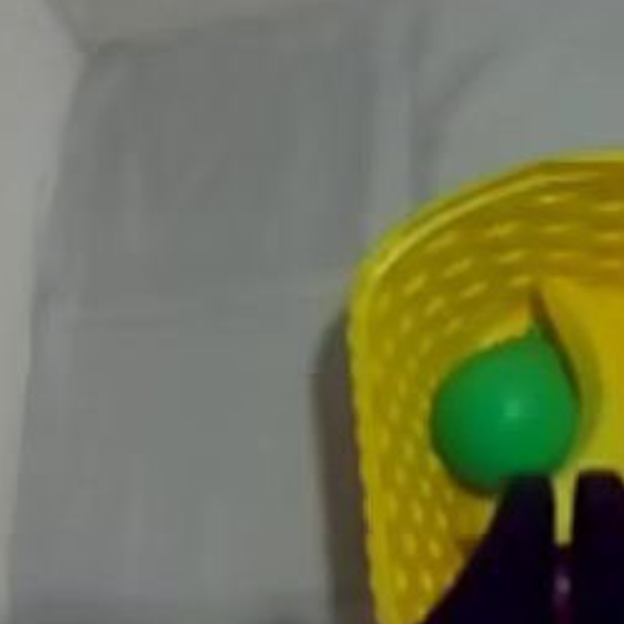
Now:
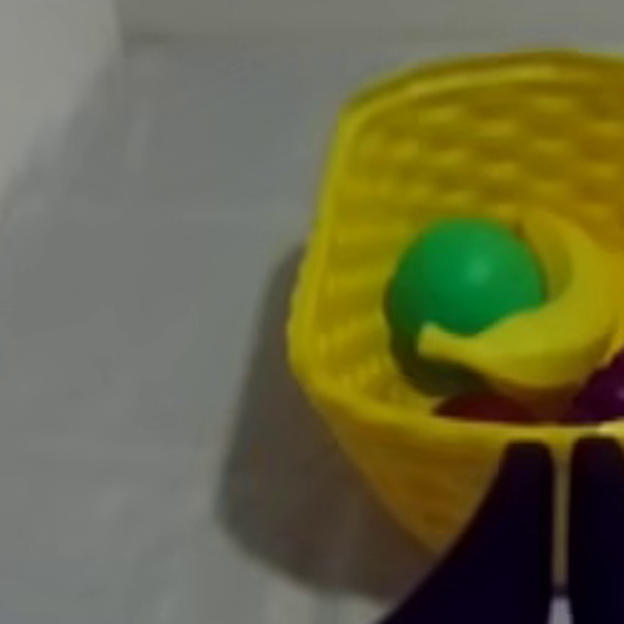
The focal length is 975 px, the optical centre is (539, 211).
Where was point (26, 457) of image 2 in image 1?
[159, 605]
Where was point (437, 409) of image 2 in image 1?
hidden
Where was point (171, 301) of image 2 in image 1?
[230, 411]
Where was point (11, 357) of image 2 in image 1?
[105, 498]
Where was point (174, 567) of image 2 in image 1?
out of view
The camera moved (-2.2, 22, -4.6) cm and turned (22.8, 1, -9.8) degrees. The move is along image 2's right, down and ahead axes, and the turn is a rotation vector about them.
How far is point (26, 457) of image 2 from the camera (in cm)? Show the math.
Same point in image 1: (159, 605)
Lens distortion: too large to triangulate
Depth by eye: about 39.2 cm
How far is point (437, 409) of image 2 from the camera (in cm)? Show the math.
Same point in image 1: hidden, so can't triangulate
Depth by eye: about 39.9 cm
